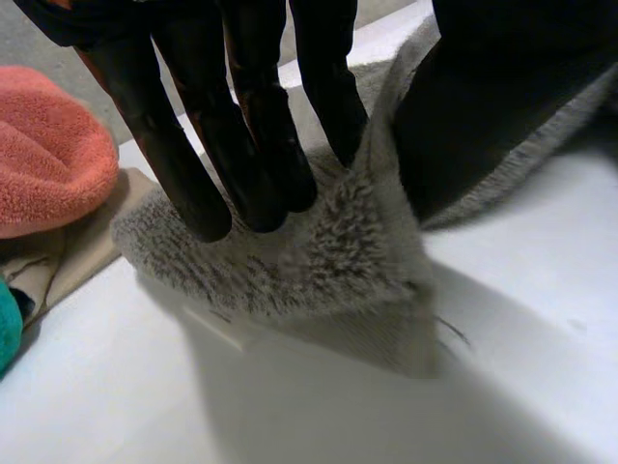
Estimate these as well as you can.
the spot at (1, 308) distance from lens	6.6in
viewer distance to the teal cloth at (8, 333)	6.6in
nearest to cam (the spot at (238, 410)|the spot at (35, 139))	the spot at (238, 410)
